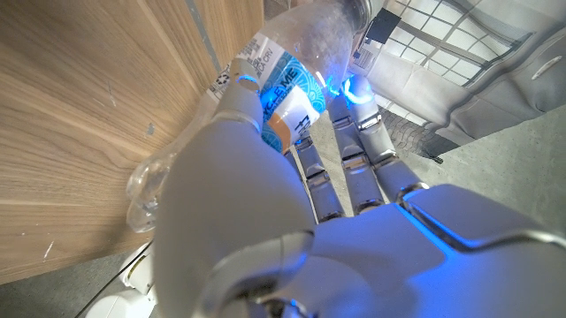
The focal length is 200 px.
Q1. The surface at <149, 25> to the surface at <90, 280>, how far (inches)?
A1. 37in

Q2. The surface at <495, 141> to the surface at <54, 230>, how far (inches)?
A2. 62in

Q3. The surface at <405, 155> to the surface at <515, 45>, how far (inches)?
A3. 21in

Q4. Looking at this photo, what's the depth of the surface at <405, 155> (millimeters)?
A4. 921mm

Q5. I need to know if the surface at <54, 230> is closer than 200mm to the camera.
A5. nope

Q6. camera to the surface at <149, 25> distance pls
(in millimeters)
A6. 298mm

